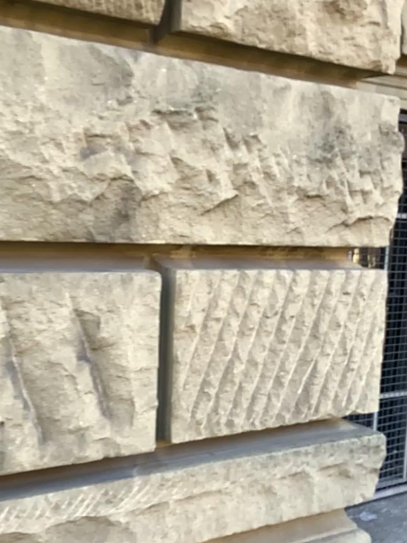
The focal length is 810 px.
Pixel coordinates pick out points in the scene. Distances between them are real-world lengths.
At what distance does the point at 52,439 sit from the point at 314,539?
3.12 feet

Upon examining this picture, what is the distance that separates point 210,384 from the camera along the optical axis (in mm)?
2127

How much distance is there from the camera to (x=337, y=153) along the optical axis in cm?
223

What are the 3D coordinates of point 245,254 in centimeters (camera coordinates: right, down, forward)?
(11, -5, 217)

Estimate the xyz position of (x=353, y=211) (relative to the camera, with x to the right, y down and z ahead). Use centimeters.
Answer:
(42, -17, 229)

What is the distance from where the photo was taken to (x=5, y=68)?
5.68 feet

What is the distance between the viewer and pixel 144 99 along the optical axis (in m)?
1.90

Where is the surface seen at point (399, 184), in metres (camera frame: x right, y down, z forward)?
(0.73, -0.33, 3.00)

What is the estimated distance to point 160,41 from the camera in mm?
2032

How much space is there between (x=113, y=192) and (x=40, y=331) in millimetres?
355

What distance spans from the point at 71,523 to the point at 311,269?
924 mm

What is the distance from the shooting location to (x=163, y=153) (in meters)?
1.94

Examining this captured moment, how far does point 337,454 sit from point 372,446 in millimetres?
150

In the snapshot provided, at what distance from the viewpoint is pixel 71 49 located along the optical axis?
1.82 meters

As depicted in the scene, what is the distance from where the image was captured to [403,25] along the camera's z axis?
2.76m

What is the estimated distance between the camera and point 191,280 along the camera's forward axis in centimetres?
207
